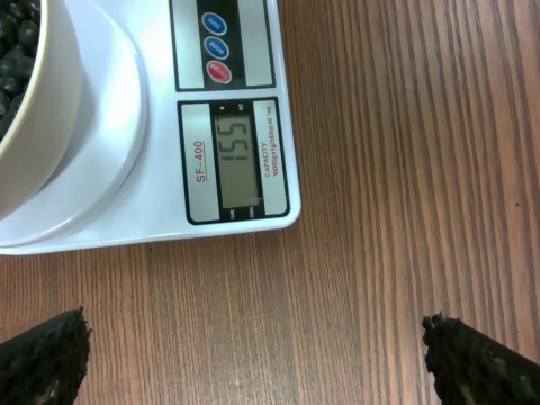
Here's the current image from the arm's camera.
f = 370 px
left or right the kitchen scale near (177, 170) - left
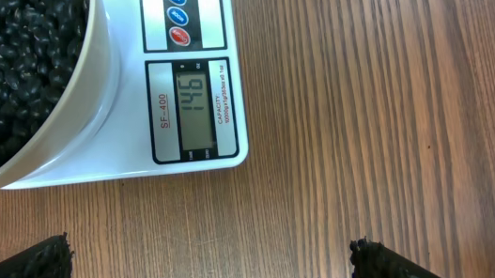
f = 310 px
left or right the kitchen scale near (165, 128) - left
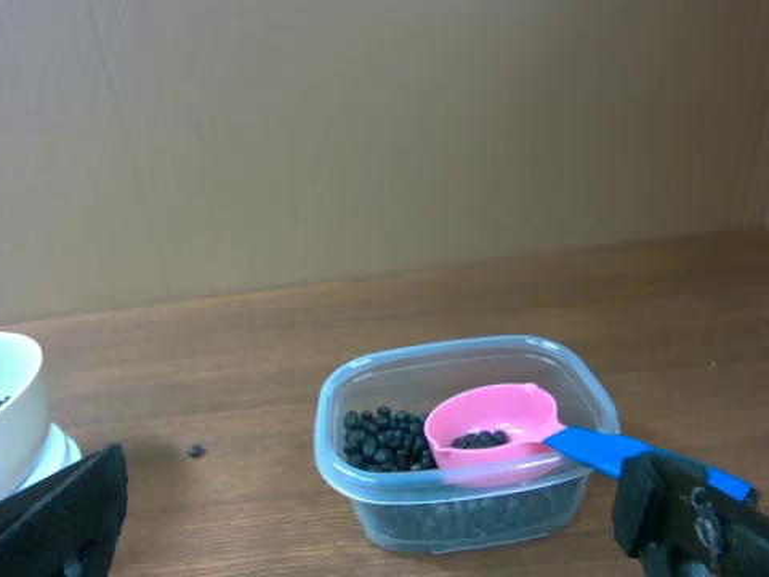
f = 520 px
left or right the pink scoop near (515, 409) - right
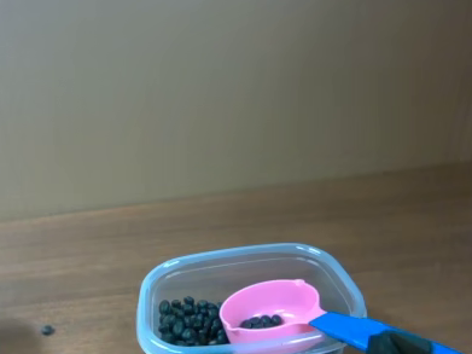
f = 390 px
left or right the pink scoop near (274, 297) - right
